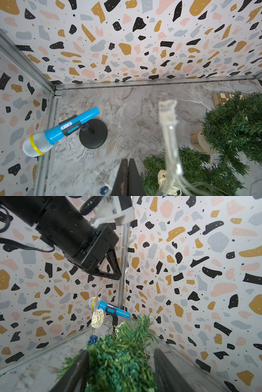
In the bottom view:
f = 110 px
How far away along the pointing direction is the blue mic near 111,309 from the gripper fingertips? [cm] ~31 centimeters.
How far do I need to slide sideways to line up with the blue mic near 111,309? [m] Left by 0.04 meters.
